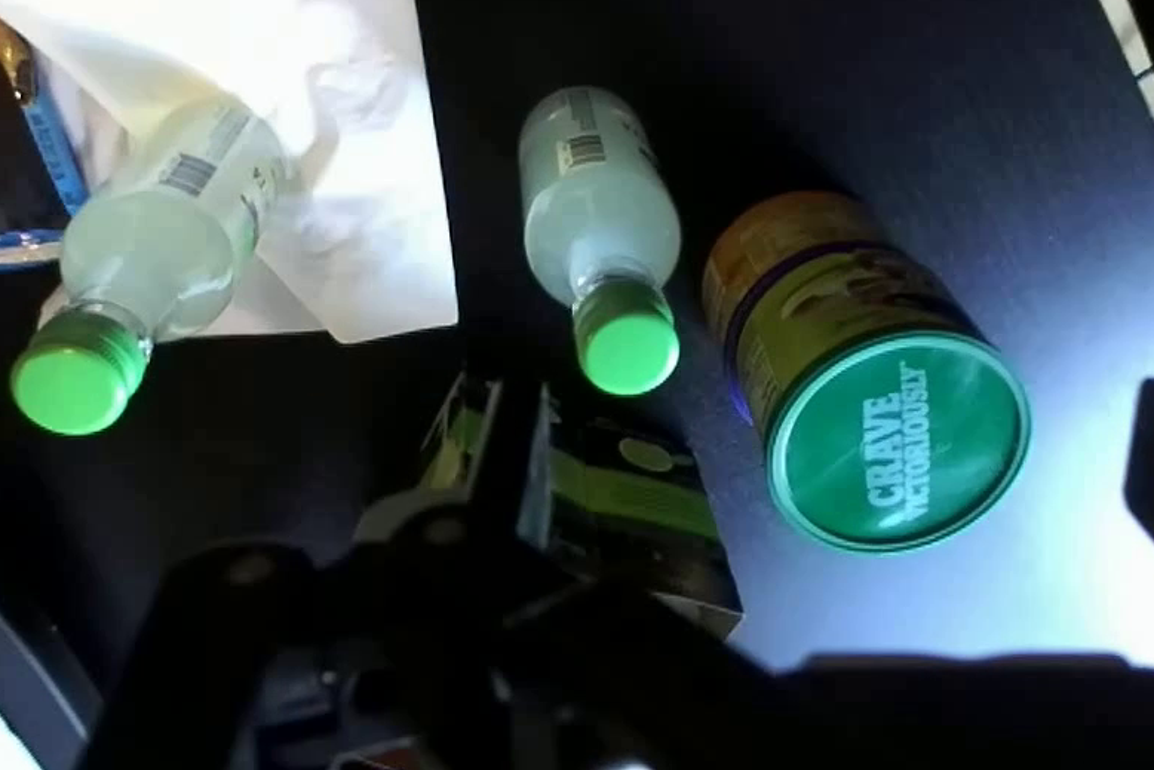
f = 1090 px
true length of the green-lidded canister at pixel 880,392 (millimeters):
141
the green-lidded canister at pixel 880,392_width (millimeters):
76
